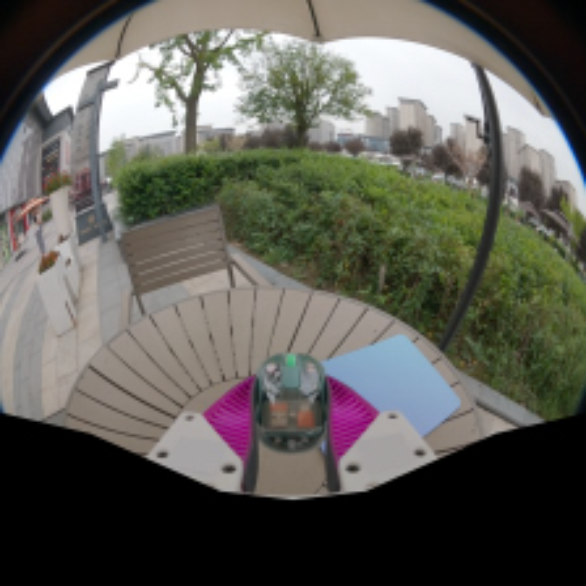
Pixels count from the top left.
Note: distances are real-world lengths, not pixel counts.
Length of the straight line joining pixel <205, 236> and pixel <283, 338>? No need to be exact. Answer: 0.7m.
Depth check: which is nearer the camera, pixel <166, 160> or pixel <205, 236>? Answer: Pixel <205, 236>.
Camera-to-pixel <283, 323> range? No need to be exact. Answer: 0.5m.
In this picture, how far from the camera is pixel <181, 189>? No need to be exact. Answer: 2.7m.
